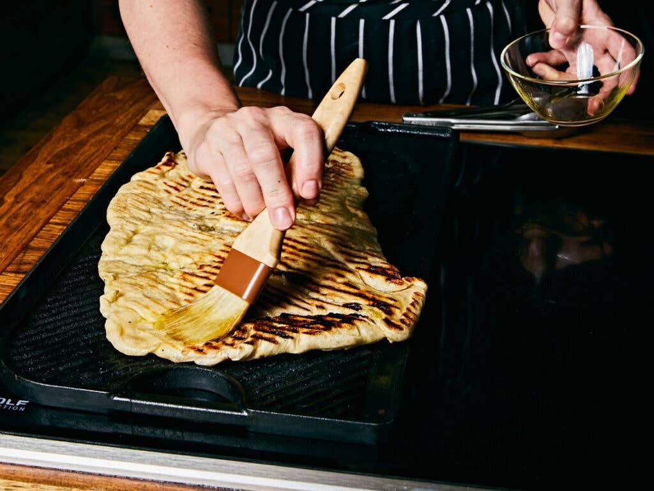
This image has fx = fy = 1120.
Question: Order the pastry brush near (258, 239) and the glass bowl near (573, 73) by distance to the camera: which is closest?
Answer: the pastry brush

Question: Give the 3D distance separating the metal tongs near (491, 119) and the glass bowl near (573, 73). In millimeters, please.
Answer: approx. 137 mm

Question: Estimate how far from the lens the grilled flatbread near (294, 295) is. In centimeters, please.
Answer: approx. 92.5 cm

